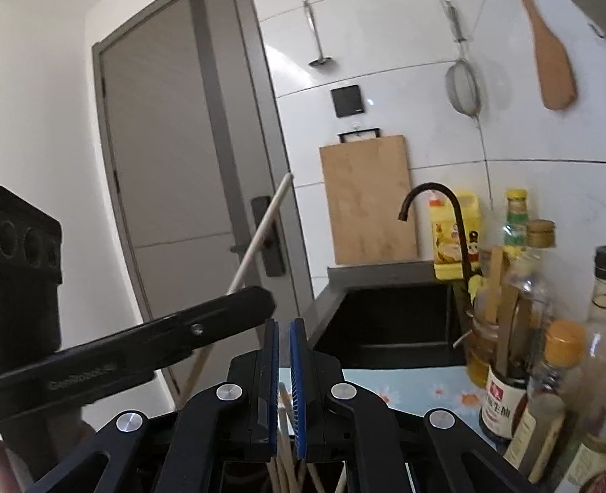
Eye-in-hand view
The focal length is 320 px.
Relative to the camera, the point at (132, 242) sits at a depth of 134 centimeters.
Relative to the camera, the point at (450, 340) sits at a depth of 83 centimeters.
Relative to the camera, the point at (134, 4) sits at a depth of 102 centimeters.
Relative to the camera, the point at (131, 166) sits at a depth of 124 centimeters.
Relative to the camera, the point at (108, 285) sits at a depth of 134 centimeters.
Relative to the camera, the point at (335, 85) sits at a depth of 87 centimeters.
